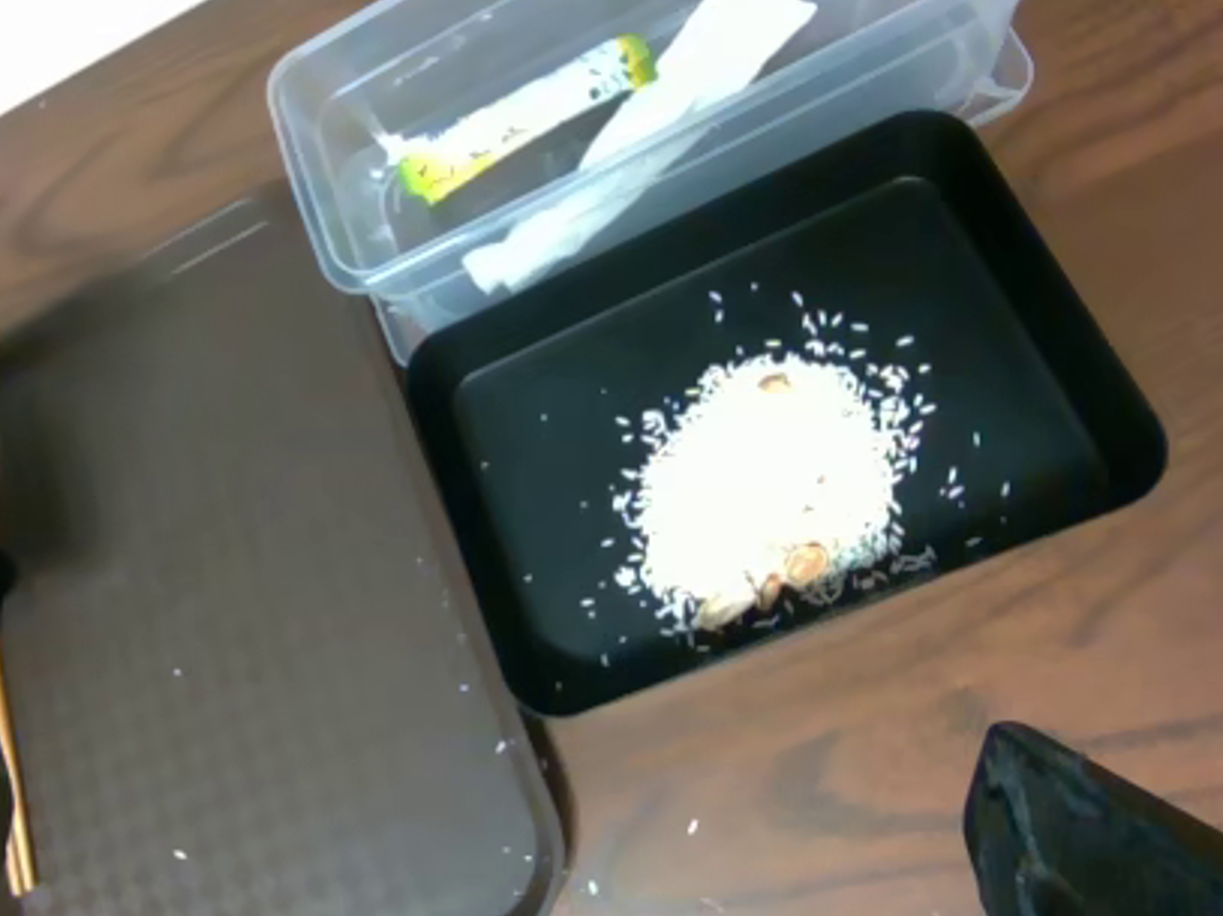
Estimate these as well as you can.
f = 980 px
1. Is a left pan the correct fix for the brown tray at pixel (298,839) being off-centre?
Yes
2. If the black tray at pixel (881,229) must end up exactly halfway across the photo, which way does it travel, right or left?
Left
